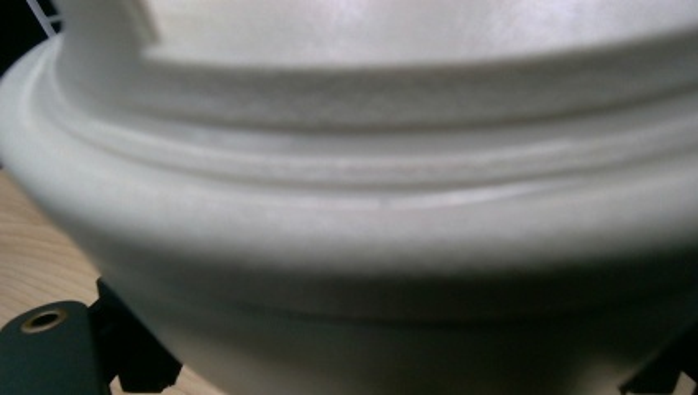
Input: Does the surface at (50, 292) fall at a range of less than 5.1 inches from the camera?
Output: no
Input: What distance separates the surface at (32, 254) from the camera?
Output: approx. 10.6 inches
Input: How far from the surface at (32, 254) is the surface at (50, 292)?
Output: approx. 2.3 inches
